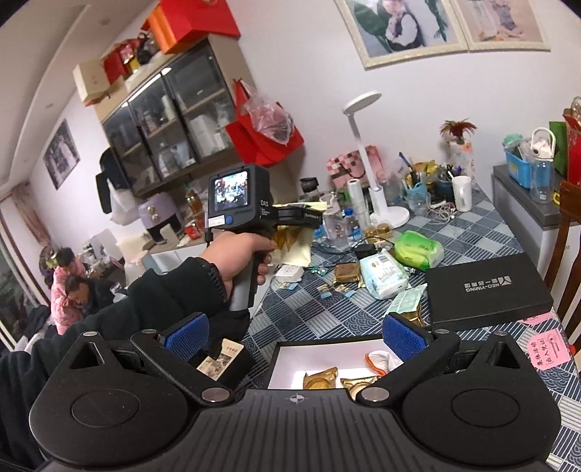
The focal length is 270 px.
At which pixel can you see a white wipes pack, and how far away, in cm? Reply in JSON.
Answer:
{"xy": [383, 274], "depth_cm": 71.6}

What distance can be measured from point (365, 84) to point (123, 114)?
1.32 metres

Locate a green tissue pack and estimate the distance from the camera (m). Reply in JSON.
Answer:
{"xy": [418, 251], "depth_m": 0.709}

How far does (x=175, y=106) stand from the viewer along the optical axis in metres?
1.09

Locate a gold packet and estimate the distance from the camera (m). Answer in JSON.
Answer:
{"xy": [347, 272], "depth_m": 0.806}

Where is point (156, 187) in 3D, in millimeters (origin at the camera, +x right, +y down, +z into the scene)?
(-886, -392, 1520)

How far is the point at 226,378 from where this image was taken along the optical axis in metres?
0.58

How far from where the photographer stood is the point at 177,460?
3.3cm

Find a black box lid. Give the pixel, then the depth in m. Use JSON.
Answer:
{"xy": [487, 287], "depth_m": 0.530}

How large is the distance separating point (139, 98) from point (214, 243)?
134.8 centimetres

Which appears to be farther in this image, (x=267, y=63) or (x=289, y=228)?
(x=267, y=63)

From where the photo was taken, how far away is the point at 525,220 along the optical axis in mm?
746

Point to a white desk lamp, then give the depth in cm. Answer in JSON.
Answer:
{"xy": [378, 203], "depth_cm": 104.1}

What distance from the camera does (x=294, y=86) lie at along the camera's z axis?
44.59 inches

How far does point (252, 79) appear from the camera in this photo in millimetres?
1146

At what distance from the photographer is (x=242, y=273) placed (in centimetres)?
32.6

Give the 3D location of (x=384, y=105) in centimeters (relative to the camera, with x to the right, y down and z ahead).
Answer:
(39.6, -65.5, 106.9)

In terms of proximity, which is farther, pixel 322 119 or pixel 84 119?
pixel 84 119

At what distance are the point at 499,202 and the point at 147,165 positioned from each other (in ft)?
6.31

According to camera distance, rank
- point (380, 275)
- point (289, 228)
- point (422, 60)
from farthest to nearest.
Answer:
point (422, 60), point (380, 275), point (289, 228)

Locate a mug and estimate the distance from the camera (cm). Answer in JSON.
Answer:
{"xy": [462, 192], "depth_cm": 84.7}

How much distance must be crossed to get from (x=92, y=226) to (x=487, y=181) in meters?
3.29

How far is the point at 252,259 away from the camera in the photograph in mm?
337
